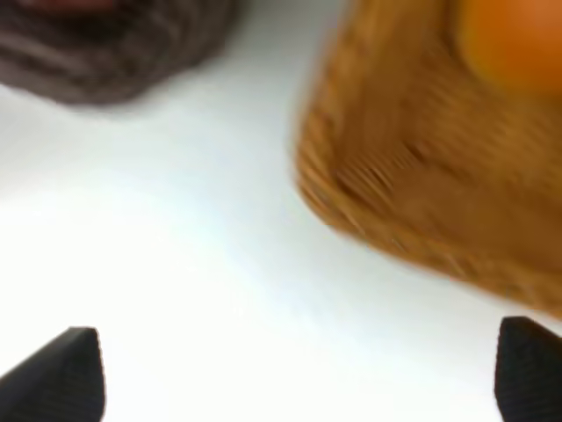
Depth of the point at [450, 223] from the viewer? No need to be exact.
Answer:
About 22 cm
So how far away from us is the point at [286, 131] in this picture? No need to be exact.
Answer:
About 25 cm
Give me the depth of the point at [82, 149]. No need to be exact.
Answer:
About 26 cm
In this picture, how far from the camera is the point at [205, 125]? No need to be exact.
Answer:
About 25 cm
